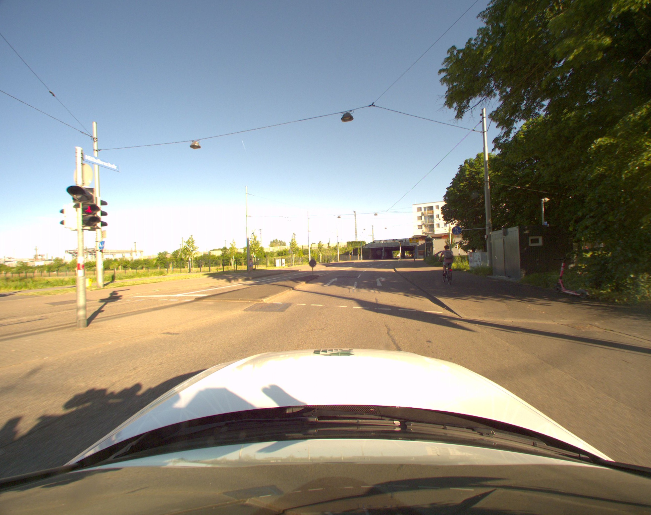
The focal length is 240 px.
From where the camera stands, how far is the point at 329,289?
1170 centimetres

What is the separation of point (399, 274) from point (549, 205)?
1542cm

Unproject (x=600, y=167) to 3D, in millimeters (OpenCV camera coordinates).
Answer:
(6884, -2211, 6195)

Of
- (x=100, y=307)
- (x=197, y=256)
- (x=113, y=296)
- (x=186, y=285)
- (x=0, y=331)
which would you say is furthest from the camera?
(x=197, y=256)

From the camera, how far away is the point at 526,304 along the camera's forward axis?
6973mm

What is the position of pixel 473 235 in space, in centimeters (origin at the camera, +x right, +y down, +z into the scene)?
(1977, -281, 3356)

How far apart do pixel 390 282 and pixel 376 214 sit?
26454 millimetres

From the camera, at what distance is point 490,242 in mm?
15345

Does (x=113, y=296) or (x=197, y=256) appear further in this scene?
(x=197, y=256)

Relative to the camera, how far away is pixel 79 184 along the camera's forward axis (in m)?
5.95

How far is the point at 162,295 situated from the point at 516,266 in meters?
18.1

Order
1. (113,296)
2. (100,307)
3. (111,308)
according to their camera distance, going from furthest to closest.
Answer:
(113,296) → (100,307) → (111,308)

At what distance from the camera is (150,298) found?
38.6ft

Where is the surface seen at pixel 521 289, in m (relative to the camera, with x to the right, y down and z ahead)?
(7.13, 1.24, 9.10)

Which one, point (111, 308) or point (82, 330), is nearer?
point (82, 330)

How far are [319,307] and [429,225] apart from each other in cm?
7793

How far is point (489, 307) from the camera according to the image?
6903 mm

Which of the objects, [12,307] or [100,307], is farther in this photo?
[12,307]

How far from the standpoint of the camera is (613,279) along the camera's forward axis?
7.05 m

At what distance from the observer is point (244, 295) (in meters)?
10.0

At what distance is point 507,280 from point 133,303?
17029 mm

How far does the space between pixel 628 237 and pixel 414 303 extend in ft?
19.4

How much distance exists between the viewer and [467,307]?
22.9 feet
